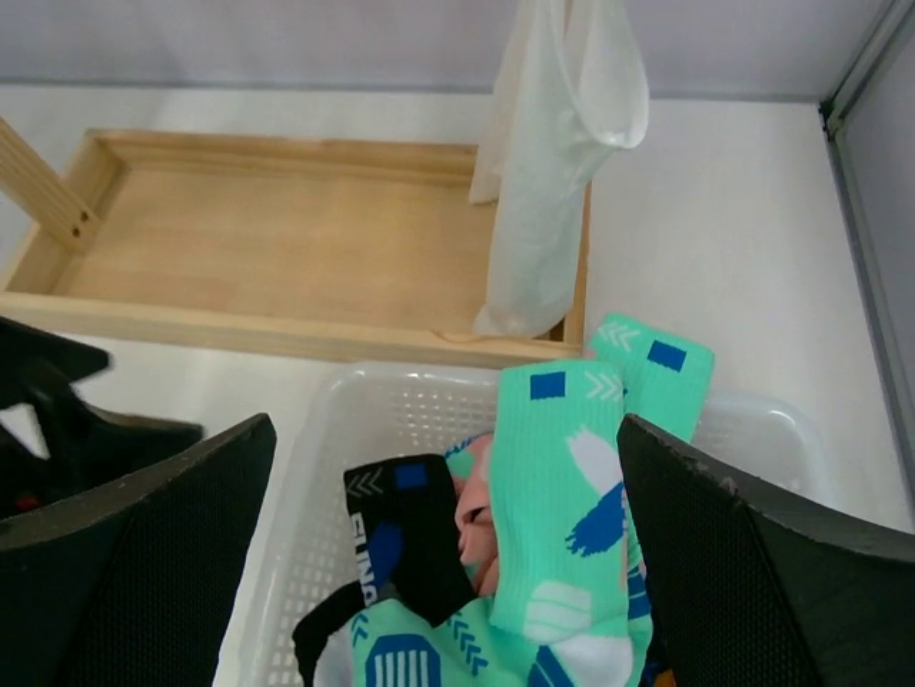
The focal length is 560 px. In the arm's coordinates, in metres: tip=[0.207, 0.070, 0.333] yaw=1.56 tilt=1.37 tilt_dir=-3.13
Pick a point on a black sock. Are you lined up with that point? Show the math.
Black sock: pixel (402, 501)
Spot straight below the gripper: (475, 562)
Gap right in the image ~ -0.052 m
Gap up in the image ~ 0.043 m
Image right, in the arm's axes = (cos(yaw), sin(yaw)) = (cos(1.56), sin(1.56)) = (0.011, 1.000)
Image up, in the arm's axes = (-sin(yaw), cos(yaw)) = (-1.000, 0.011)
Move = gap right * image right + gap up * image up = -0.052 * (0.011, 1.000) + 0.043 * (-1.000, 0.011) = (-0.044, -0.052) m
Target = tip + move = (0.207, 0.070) + (-0.044, -0.052) = (0.163, 0.018) m
Distance to move = sqrt((-0.044)**2 + (-0.052)**2) = 0.068 m
Lined up (within 0.02 m)? 0.068 >= 0.02, so no
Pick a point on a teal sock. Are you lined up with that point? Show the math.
Teal sock: pixel (665, 368)
Spot straight below the gripper: (475, 562)
Gap right in the image ~ 0.131 m
Gap up in the image ~ 0.114 m
Image right, in the arm's axes = (cos(yaw), sin(yaw)) = (cos(1.56), sin(1.56)) = (0.011, 1.000)
Image up, in the arm's axes = (-sin(yaw), cos(yaw)) = (-1.000, 0.011)
Move = gap right * image right + gap up * image up = 0.131 * (0.011, 1.000) + 0.114 * (-1.000, 0.011) = (-0.113, 0.132) m
Target = tip + move = (0.207, 0.070) + (-0.113, 0.132) = (0.094, 0.202) m
Distance to move = sqrt((-0.113)**2 + 0.132**2) = 0.174 m
Lined up (within 0.02 m)? 0.174 >= 0.02, so no
